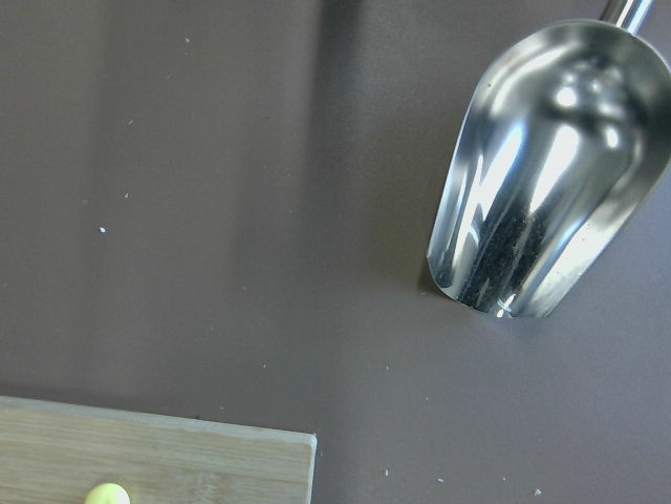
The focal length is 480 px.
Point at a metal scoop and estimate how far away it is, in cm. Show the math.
Location: (564, 142)
Edge pixels: (464, 118), (652, 187)
Apparent size = √((652 - 464)² + (187 - 118)²) = 200 px
True size ≈ 9.6 cm
Depth = focal length · true size / apparent size = 480 · 9.6 / 200 = 23.0 cm
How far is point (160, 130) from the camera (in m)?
0.281
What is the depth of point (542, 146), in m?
0.250
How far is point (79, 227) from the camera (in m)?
0.279
